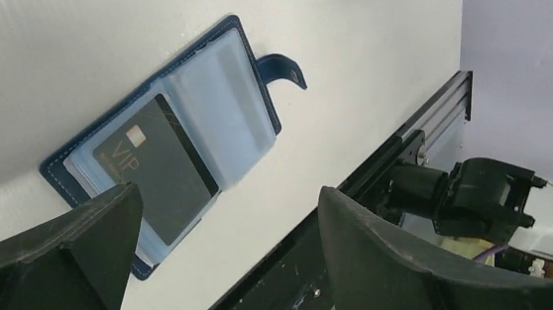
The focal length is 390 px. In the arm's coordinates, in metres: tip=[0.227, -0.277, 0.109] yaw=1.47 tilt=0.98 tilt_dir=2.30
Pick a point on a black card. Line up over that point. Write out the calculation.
Black card: pixel (151, 154)
Going straight down, the gripper lands at: (114, 149)
Error right in the picture ~ 0.023 m
Error up in the picture ~ -0.007 m
Picture right, in the arm's axes = (cos(yaw), sin(yaw)) = (cos(1.47), sin(1.47)) = (0.101, 0.995)
Picture up, in the arm's axes = (-sin(yaw), cos(yaw)) = (-0.995, 0.101)
Move = error right * picture right + error up * picture up = 0.023 * (0.101, 0.995) + (-0.007) * (-0.995, 0.101) = (0.009, 0.022) m
New position = tip + move = (0.227, -0.277) + (0.009, 0.022) = (0.236, -0.255) m
Length of the move = sqrt(0.009**2 + 0.022**2) = 0.024 m
Already lined up (within 0.02 m)? 0.024 >= 0.02, so no
